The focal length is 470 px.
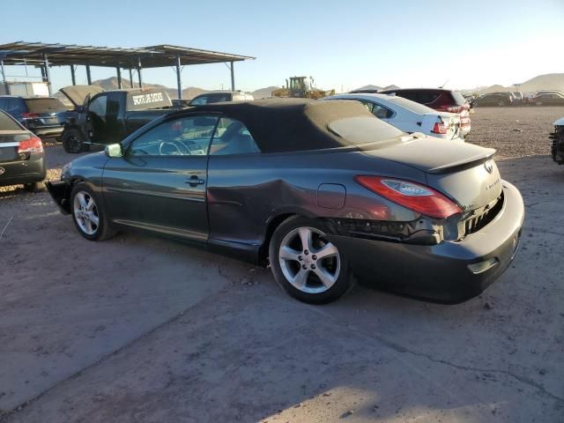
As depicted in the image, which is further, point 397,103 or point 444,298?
point 397,103

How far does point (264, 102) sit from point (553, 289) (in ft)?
9.31

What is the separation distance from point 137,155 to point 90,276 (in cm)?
127

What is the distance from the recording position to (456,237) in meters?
3.03

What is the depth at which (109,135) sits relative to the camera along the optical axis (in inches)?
468

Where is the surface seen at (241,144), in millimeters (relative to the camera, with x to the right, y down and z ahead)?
(-343, -556, 3910)

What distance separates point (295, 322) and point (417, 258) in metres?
0.97

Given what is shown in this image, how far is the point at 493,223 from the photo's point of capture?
339 centimetres

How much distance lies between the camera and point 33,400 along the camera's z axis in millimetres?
2596

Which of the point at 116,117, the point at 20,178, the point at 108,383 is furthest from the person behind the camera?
the point at 116,117

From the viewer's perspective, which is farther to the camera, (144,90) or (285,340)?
(144,90)

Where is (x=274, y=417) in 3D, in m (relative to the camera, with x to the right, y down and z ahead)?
(-0.04, 1.05, 2.39)

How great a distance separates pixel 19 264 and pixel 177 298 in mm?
1917

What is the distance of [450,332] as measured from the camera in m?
3.14

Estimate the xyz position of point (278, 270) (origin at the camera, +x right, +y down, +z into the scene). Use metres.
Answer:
(-0.03, 0.47, 3.66)

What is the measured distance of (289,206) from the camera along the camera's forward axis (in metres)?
3.46

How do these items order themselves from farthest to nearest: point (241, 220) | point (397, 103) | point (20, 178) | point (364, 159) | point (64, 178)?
point (397, 103) > point (20, 178) > point (64, 178) > point (241, 220) > point (364, 159)

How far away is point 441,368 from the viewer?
2.75 meters

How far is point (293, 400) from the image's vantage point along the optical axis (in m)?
2.52

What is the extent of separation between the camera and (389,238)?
3.06 metres

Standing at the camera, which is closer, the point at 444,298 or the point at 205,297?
the point at 444,298

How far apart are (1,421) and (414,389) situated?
2.19 metres

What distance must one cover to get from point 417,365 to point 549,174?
7228 millimetres
